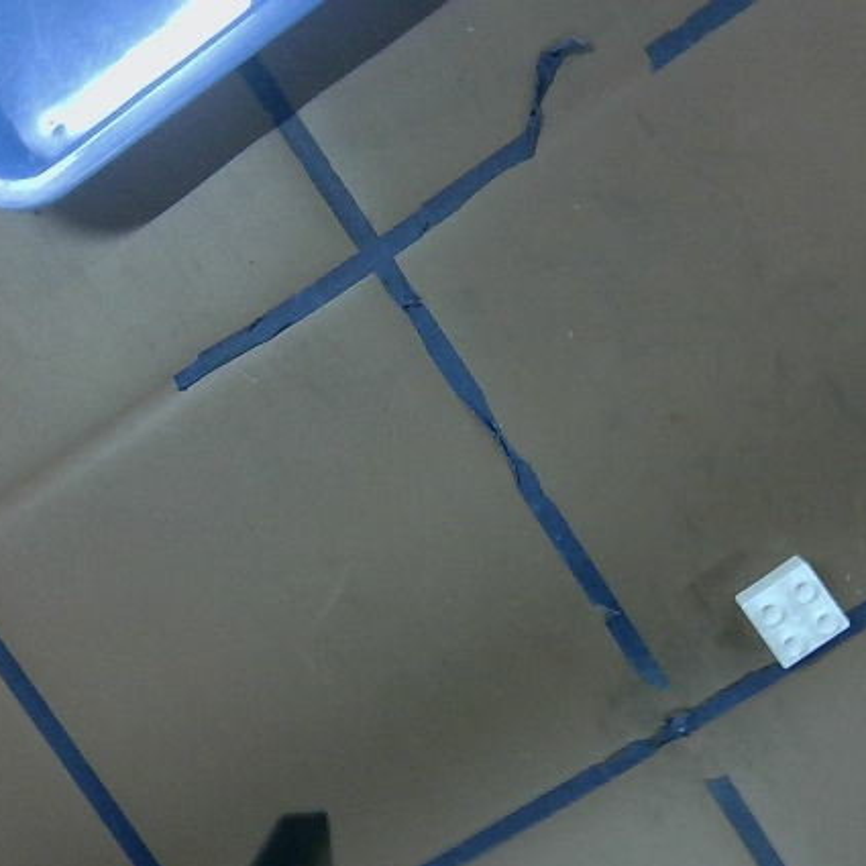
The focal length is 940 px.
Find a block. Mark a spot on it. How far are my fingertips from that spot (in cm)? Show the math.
Where the fingertips would meet: at (616, 837), depth ~ 16.0 cm
Block: at (795, 608), depth ~ 37.8 cm
Forward = object depth - fingertip depth = 37.8 - 16.0 = 21.8 cm
Right of the fingertips ~ 8.7 cm
Down from the fingertips ~ -1.0 cm
Total distance = sqrt(forward**2 + right**2 + down**2) = sqrt(21.8**2 + 8.7**2 + (-1.0)**2) = 23.5 cm
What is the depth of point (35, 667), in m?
0.414
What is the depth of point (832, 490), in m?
0.391
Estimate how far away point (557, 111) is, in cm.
37.9
